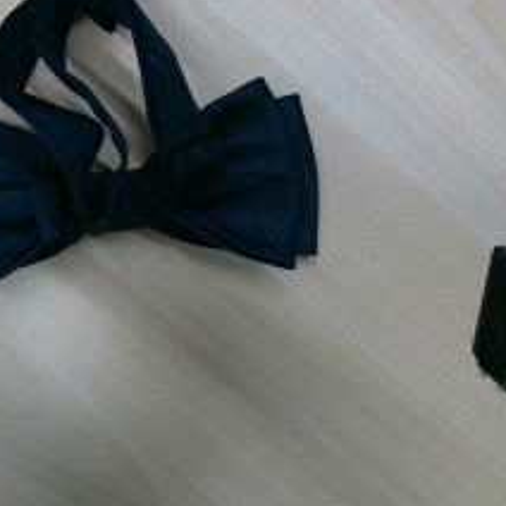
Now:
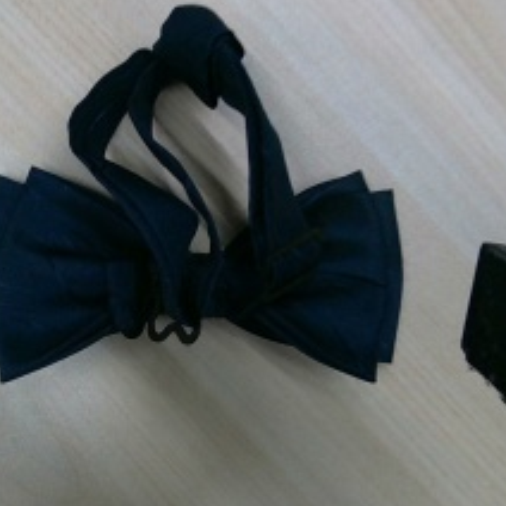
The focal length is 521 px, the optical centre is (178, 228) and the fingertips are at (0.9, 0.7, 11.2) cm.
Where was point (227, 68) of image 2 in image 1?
out of view
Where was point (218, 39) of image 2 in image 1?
out of view
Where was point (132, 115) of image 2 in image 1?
[40, 51]
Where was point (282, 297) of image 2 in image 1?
[200, 200]
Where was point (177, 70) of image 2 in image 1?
[74, 1]
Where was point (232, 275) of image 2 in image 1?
[151, 186]
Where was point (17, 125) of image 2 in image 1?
out of view
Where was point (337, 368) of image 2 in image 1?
[259, 260]
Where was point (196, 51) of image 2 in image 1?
out of view
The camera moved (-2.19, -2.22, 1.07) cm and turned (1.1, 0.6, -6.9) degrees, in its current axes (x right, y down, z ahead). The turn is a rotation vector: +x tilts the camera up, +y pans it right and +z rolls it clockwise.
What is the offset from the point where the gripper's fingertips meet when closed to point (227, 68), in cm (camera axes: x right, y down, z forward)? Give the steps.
In image 1: out of view, so can't triangulate
Depth by eye ≈ 11.5 cm
Right of the camera = (x − centre x) × depth / focal length = (227 − 178) × 11.5 / 521 = 1.1 cm
Down from the camera = (y − centre y) × depth / focal length = (68 − 228) × 11.5 / 521 = -3.5 cm
Offset = (right, down, depth) − fingertips = (1.1, -3.5, 11.5) − (0.9, 0.7, 11.2) = (0.2, -4.2, 0.3) cm
Would the fingertips close on that exact spot? no
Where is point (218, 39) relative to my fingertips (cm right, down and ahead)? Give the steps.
In image 1: out of view, so can't triangulate
Depth by eye ≈ 11.2 cm
Right of the camera = (x − centre x) × depth / focal length = (218 − 178) × 11.2 / 521 = 0.9 cm
Down from the camera = (y − centre y) × depth / focal length = (39 − 228) × 11.2 / 521 = -4.1 cm
Offset = (right, down, depth) − fingertips = (0.9, -4.1, 11.2) − (0.9, 0.7, 11.2) = (0.0, -4.8, 0.0) cm
Would the fingertips close on that exact spot? no
